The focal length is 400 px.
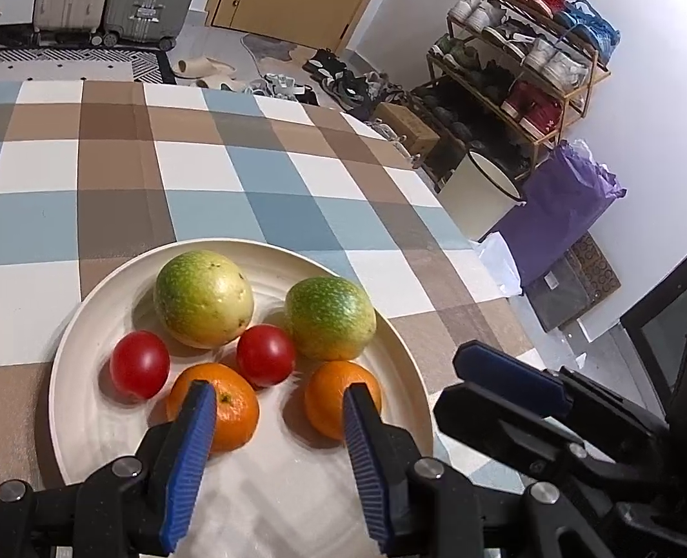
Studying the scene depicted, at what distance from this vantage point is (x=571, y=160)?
1.213 meters

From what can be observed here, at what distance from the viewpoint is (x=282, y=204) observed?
334 mm

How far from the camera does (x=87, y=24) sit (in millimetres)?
1146

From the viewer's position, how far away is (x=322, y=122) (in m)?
0.480

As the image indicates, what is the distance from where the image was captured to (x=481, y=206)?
1.322 meters

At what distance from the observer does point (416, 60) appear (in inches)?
85.04

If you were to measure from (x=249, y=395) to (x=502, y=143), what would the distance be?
169.3 centimetres

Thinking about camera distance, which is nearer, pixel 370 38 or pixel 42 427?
pixel 42 427

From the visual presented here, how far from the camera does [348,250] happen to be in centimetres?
33.7

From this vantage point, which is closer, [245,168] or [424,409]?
[424,409]

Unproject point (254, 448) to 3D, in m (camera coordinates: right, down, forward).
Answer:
(-0.044, 0.088, 0.190)

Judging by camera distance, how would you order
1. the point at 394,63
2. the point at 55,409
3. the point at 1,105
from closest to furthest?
the point at 55,409
the point at 1,105
the point at 394,63

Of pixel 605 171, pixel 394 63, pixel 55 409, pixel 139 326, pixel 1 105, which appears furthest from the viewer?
pixel 394 63

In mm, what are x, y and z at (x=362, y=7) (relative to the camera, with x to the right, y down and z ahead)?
(216, -1933, 2363)

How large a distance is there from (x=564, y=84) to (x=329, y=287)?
4.918 ft

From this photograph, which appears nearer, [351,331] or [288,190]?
[351,331]

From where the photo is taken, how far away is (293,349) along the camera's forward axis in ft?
0.693

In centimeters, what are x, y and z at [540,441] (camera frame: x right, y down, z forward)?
(8.5, 6.6, 14.2)

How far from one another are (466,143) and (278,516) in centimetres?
163.9

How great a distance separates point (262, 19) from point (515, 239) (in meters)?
2.020

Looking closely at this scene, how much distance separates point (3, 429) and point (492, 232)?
1.518 meters

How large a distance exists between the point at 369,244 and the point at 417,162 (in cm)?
139.2

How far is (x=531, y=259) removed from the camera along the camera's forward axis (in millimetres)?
1413
